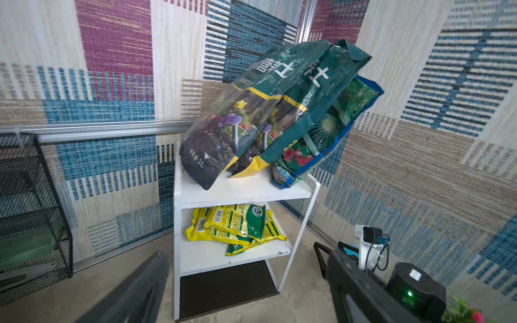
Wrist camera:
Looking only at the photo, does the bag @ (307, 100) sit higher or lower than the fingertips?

In the photo, the bag @ (307, 100) appears higher than the fingertips.

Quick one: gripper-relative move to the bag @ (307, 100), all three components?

10.1 centimeters right, 2.9 centimeters up and 25.9 centimeters forward from the fingertips.

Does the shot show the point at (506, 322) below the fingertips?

Yes.

